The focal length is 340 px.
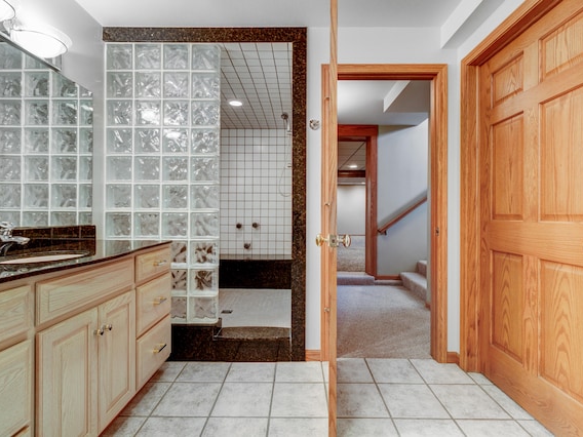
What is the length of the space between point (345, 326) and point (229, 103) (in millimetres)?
2412

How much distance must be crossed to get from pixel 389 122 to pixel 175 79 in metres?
3.07

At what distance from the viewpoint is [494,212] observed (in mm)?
1894

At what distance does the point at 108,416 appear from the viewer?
53.2 inches

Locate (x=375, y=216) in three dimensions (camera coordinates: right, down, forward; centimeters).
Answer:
(111, -2, 448)

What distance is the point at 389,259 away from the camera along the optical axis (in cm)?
448

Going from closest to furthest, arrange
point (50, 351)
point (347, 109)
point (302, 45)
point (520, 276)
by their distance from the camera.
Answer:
point (50, 351) < point (520, 276) < point (302, 45) < point (347, 109)

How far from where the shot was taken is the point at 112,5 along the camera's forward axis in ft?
6.39

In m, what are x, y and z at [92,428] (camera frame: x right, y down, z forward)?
(-0.73, 0.78, 1.25)

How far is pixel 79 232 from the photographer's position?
78.4 inches

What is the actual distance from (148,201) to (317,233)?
43.8 inches

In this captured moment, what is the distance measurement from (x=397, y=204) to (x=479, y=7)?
2.96 m

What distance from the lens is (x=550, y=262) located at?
1474 mm

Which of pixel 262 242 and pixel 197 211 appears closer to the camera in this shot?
pixel 197 211

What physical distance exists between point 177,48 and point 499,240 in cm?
225

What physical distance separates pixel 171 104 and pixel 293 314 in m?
1.55

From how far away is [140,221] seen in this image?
2.20 meters

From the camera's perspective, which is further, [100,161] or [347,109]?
[347,109]

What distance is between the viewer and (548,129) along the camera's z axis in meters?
1.49

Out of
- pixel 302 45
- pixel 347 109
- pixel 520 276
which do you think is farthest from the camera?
pixel 347 109

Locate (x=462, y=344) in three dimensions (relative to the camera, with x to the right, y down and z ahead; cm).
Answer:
(104, 77, 206)

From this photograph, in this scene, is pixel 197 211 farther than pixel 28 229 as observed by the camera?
Yes

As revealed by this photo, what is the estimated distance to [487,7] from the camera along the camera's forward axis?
174 centimetres
